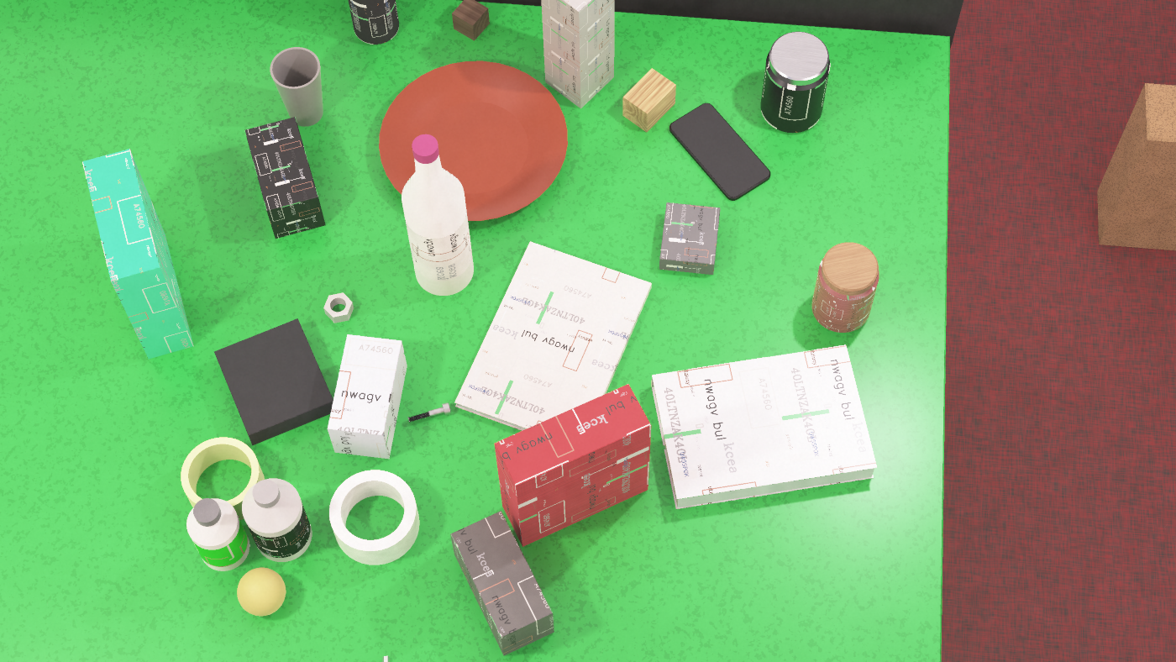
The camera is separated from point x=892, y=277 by 2.49 m.
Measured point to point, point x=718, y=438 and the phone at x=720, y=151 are 0.43 m apart.
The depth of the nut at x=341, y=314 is 2.45 m.
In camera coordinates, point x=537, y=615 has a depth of 2.21 m.
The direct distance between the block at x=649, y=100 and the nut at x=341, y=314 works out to 0.50 m.
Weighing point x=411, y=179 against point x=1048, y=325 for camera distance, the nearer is point x=411, y=179.
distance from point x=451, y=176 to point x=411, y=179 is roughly 0.05 m
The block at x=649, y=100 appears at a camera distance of 2.56 m.
